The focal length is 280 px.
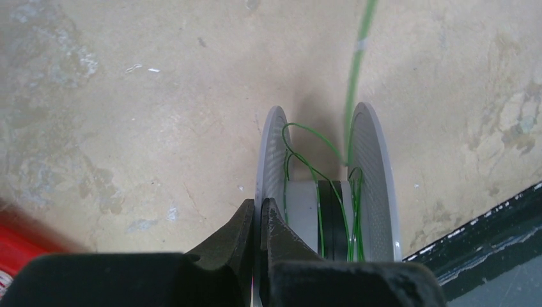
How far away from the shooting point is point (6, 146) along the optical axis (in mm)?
275

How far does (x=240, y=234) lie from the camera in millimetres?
93

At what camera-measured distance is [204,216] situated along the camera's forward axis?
0.33 m

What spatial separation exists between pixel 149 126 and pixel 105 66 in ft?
0.22

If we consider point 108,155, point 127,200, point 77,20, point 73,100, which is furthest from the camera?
point 127,200

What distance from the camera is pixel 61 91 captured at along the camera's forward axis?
26.0 cm

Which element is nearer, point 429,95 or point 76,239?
point 429,95

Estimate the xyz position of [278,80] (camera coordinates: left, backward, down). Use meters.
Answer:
(-0.004, -0.273, -0.075)

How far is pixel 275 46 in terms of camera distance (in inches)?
10.28

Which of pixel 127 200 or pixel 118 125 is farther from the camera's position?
pixel 127 200

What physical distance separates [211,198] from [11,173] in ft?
0.68

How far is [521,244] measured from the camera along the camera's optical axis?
37.5cm

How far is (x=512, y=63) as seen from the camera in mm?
286

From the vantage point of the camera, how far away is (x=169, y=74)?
26.3 cm

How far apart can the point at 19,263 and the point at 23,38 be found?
222mm

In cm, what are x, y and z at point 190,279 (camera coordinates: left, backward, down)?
(1.1, -3.6, 1.6)

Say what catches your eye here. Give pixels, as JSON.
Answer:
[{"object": "spool", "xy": [371, 180]}]

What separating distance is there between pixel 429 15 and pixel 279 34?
14.6cm
